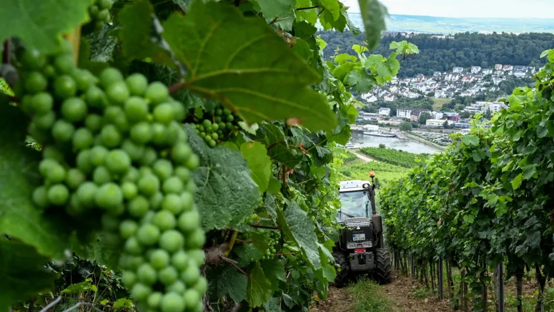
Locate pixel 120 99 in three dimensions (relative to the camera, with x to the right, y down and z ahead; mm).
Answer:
(-180, -65, 525)

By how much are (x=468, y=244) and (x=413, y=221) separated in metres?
5.13

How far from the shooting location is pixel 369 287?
43.1 ft

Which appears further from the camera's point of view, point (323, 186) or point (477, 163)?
point (477, 163)

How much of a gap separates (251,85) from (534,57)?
187ft

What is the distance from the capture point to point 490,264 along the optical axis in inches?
277

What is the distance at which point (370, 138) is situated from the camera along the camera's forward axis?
44750 mm

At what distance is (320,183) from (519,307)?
3.62m

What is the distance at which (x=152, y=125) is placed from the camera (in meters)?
0.54

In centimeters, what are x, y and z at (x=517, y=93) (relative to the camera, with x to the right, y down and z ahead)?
(320, -83, 610)

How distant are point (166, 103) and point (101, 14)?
1.02 ft

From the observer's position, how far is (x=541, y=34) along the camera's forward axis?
5009cm

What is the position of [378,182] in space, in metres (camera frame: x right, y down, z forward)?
(6.35, 1.66, 28.73)

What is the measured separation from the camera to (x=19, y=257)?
0.60 m

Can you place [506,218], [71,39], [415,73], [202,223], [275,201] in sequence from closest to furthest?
1. [71,39]
2. [202,223]
3. [275,201]
4. [506,218]
5. [415,73]

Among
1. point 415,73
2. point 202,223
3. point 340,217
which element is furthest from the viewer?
point 415,73

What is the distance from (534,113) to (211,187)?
541cm

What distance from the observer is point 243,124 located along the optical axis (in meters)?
1.62

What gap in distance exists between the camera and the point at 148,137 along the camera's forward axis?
0.52m

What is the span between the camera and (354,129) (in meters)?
45.2

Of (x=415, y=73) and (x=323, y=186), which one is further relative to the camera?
(x=415, y=73)

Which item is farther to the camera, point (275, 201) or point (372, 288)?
point (372, 288)

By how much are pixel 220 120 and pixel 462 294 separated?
999cm
